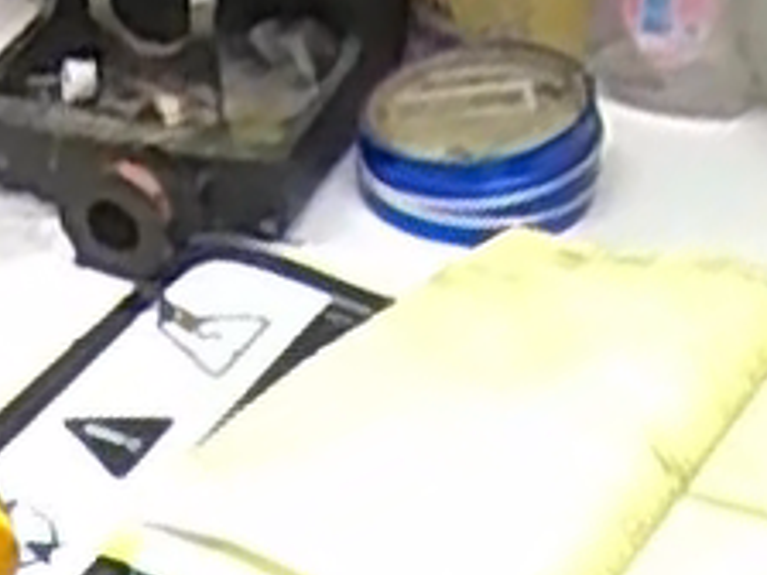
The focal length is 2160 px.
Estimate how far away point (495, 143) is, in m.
0.55
